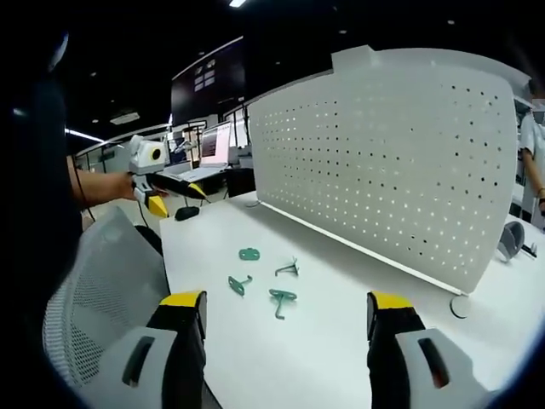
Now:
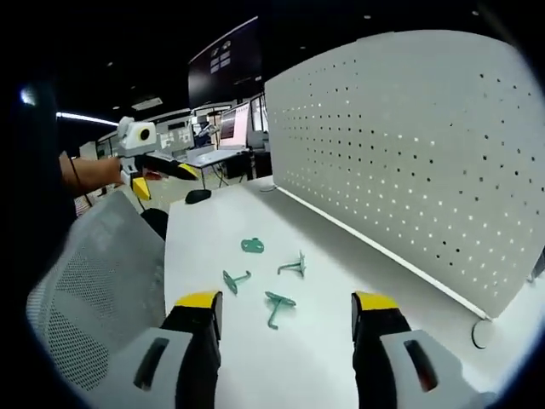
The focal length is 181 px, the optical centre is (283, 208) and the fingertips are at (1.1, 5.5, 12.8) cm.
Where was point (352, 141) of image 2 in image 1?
[331, 159]
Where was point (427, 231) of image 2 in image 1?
[397, 229]
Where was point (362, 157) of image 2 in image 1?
[339, 173]
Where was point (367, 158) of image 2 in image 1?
[344, 173]
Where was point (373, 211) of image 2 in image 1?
[350, 218]
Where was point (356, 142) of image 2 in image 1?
[334, 160]
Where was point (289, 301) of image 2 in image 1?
[291, 295]
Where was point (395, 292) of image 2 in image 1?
[377, 282]
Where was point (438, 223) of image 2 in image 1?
[405, 222]
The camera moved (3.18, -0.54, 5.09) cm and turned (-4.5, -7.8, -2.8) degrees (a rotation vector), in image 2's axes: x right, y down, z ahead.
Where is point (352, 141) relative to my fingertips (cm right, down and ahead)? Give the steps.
Same point in image 1: (331, 159)
Lens distortion: too large to triangulate
Depth by eye ≈ 28.6 cm
Right of the camera ≈ 12.3 cm
Down from the camera ≈ -12.0 cm
From the fingertips = (right, down, depth) − fingertips = (12.3, -12.0, 28.6) − (1.1, 5.5, 12.8) = (11.2, -17.5, 15.8) cm
Is that point where the fingertips would close? no
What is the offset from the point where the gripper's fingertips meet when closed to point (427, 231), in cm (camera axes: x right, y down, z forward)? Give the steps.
Same point in image 1: (397, 229)
Lens distortion: too large to triangulate
Depth by eye ≈ 20.1 cm
Right of the camera ≈ 21.0 cm
Down from the camera ≈ 3.3 cm
From the fingertips = (right, down, depth) − fingertips = (21.0, 3.3, 20.1) − (1.1, 5.5, 12.8) = (19.9, -2.2, 7.3) cm
Is that point where the fingertips would close? no
